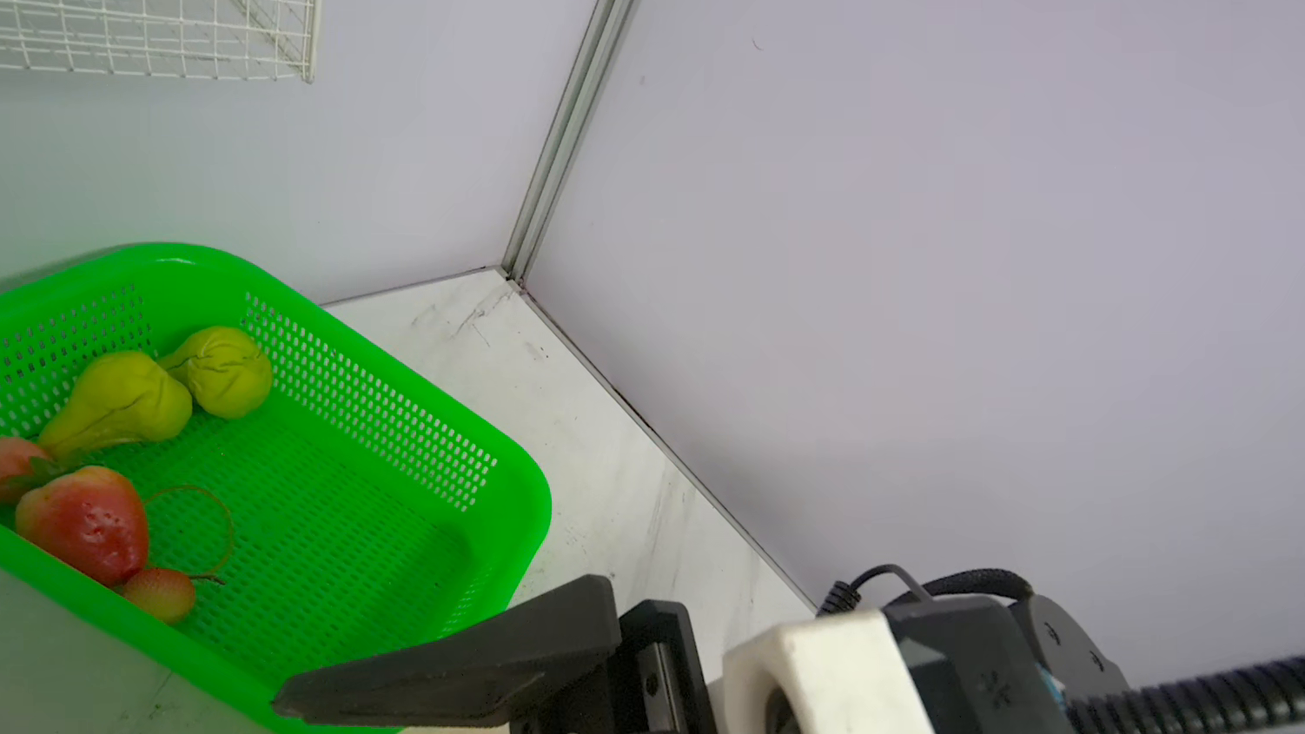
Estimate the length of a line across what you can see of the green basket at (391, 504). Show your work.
True span ≈ 27.5 cm
Opposite edges: (90, 622), (288, 288)
Span in pixels = √((288 − 90)² + (622 − 288)²) = 388 px
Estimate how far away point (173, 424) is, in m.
0.445
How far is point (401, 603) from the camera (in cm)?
48.4
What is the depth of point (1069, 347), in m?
0.545
